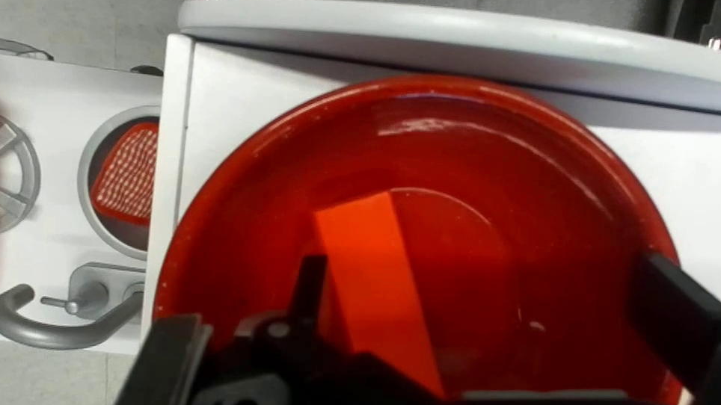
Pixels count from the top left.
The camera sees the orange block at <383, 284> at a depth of 0.194 m.
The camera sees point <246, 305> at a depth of 0.197 m.
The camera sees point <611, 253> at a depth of 0.170 m.
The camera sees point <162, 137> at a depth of 0.207 m.
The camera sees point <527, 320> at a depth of 0.199 m.
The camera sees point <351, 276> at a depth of 0.193 m.
